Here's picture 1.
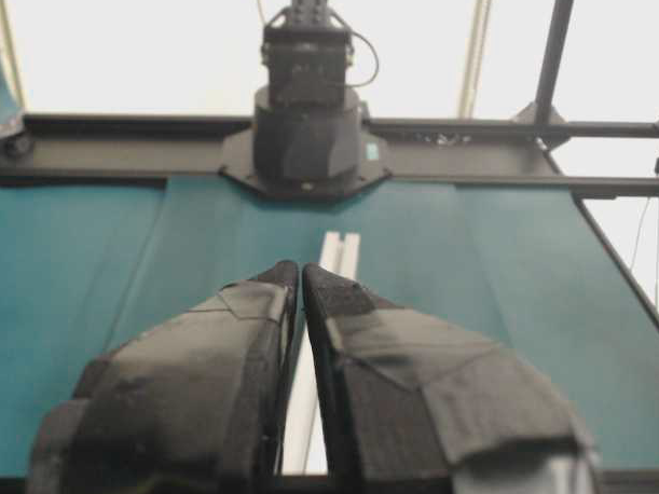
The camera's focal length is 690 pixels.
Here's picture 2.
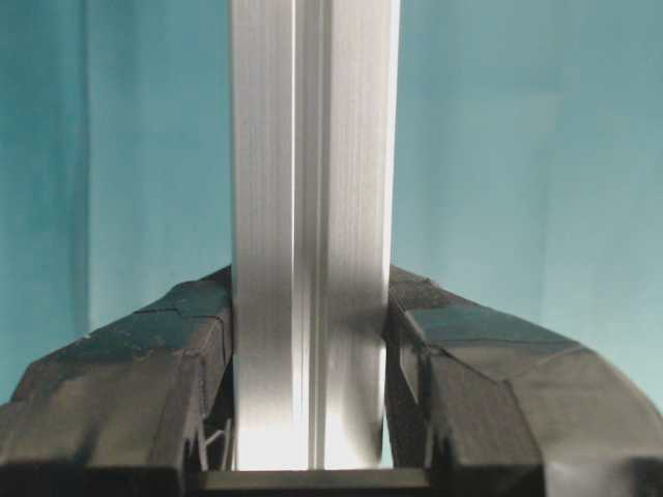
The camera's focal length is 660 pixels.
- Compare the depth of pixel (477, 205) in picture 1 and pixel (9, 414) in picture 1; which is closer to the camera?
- Pixel (9, 414) in picture 1.
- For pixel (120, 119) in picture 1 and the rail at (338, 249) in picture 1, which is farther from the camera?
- Pixel (120, 119) in picture 1.
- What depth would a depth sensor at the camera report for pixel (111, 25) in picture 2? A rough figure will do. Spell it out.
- Forty-seven centimetres.
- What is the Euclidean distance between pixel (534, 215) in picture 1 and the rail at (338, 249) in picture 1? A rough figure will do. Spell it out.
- Twenty-five centimetres.
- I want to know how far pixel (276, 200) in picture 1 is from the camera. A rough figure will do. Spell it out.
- Seventy-three centimetres.
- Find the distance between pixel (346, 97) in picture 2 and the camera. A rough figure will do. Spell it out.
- Eleven centimetres.
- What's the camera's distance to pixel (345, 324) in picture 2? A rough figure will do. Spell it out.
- Twelve centimetres.
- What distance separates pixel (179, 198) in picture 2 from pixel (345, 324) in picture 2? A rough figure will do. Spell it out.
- Thirty-eight centimetres.
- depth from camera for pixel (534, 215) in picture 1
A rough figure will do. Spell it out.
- Seventy-six centimetres.
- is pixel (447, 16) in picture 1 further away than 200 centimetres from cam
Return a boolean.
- False
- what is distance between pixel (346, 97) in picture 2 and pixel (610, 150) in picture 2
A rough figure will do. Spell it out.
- Forty-four centimetres.
